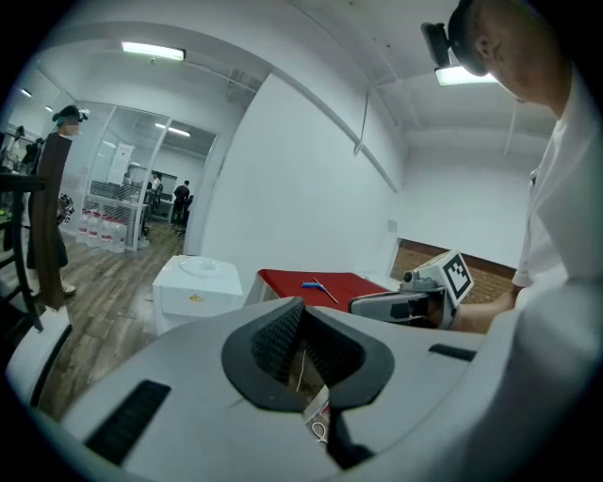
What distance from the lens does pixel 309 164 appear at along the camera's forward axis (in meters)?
1.015

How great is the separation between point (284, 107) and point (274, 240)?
3.179 feet

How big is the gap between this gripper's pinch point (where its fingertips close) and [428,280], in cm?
19.4

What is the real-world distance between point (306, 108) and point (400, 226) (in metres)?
2.205

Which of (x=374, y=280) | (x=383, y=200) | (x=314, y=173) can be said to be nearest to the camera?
(x=314, y=173)

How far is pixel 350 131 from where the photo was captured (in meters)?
1.157

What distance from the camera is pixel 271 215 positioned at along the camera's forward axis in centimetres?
93.0

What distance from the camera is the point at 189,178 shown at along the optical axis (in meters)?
4.148

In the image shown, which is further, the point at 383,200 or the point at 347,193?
the point at 383,200

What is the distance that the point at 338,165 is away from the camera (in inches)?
47.08

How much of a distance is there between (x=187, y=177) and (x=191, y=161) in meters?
0.633

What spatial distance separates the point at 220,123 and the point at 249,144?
230.4 cm

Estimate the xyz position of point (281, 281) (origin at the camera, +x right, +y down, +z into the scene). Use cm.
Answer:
(-13.3, 28.1, 86.9)

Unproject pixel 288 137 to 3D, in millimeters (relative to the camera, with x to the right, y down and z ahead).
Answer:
(-94, -705, 869)

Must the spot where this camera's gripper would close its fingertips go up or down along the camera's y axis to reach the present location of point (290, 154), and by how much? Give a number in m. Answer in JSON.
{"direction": "up", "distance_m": 0.640}

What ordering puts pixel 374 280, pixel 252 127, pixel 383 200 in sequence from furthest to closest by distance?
1. pixel 383 200
2. pixel 374 280
3. pixel 252 127

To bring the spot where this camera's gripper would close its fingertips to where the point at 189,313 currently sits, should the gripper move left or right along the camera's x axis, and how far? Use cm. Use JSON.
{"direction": "left", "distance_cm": 37.5}

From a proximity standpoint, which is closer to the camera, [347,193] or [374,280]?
[347,193]

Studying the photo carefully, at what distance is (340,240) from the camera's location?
141.8 cm

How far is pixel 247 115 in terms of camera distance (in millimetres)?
677

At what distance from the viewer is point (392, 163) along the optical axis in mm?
1761

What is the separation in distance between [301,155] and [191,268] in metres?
0.981

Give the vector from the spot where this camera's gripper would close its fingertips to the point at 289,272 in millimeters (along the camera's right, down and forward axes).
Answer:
(-104, 215, 959)

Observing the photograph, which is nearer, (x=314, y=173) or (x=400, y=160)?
(x=314, y=173)

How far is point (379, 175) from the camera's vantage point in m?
1.677

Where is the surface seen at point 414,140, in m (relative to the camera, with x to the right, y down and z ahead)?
(2.005, -1.747, 1.830)

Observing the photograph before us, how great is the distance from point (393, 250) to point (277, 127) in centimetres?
237.5
